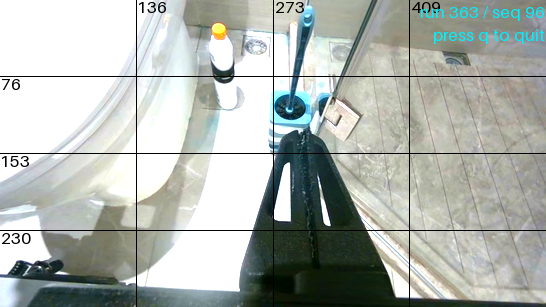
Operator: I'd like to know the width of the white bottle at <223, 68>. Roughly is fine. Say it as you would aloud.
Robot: fifty-three millimetres
